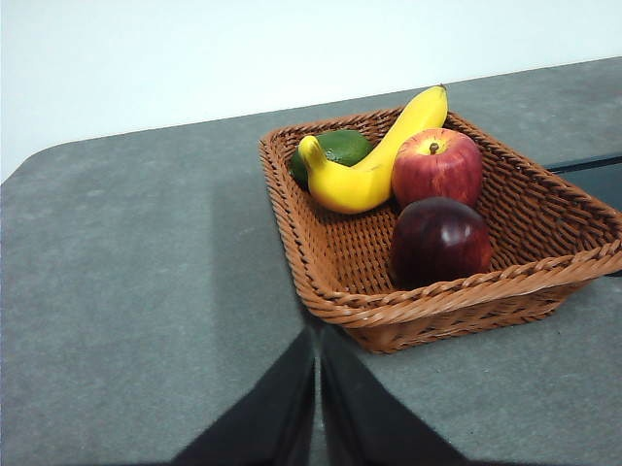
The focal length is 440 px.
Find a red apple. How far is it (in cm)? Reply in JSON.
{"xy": [436, 165], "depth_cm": 32.4}
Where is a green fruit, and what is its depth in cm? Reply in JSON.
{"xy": [336, 147], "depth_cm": 40.8}
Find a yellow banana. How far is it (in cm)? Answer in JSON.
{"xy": [374, 159], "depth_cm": 38.6}
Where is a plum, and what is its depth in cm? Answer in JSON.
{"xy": [440, 242], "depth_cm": 26.1}
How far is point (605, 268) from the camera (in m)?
0.225
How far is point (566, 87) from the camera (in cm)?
67.1
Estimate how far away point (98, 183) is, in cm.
53.1
